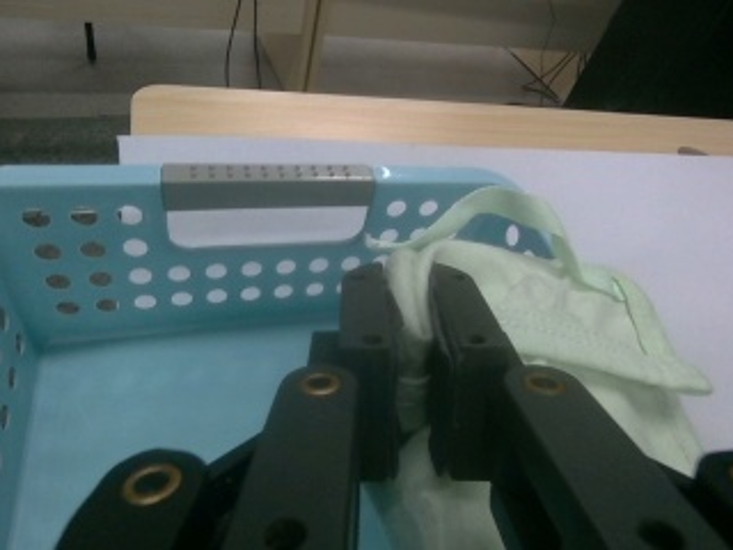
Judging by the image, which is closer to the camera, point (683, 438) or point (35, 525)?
point (683, 438)

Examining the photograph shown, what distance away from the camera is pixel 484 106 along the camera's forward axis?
49.0 cm

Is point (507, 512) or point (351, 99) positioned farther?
point (351, 99)

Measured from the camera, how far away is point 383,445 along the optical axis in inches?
3.15

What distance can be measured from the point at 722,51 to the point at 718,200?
1.023 m

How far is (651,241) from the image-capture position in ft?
1.203

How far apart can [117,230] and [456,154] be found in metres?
0.267

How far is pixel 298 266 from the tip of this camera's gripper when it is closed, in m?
0.113

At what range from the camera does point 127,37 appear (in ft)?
5.206

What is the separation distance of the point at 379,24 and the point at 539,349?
5.036 ft

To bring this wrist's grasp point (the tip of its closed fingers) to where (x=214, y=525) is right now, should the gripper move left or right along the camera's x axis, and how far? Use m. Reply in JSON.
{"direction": "left", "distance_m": 0.025}

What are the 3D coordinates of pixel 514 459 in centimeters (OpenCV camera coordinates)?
(2.0, 2.5, 6.8)

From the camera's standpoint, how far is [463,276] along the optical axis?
3.85 inches

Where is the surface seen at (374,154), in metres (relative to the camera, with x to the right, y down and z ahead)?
(0.005, -0.085, 0.353)

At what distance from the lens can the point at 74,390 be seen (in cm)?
19.6

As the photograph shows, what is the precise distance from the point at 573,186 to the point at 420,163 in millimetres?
128

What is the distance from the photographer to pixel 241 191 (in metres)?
0.183

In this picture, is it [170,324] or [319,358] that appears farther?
[170,324]

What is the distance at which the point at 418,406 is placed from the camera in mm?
91

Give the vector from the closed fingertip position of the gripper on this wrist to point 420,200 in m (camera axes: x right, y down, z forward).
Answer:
(0.015, -0.039, 0.097)

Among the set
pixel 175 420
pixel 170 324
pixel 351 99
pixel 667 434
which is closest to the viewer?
pixel 667 434

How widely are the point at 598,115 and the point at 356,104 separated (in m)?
0.282

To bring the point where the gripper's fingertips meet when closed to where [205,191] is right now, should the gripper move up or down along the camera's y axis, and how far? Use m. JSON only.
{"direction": "up", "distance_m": 0.038}

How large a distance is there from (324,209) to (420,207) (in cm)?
10.3

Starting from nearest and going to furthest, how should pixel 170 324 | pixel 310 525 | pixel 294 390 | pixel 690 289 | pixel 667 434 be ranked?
pixel 310 525
pixel 294 390
pixel 667 434
pixel 170 324
pixel 690 289

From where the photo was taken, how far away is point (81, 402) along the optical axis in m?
0.194

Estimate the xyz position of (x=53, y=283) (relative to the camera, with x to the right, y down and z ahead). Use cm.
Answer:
(-12.0, 0.3, 18.6)
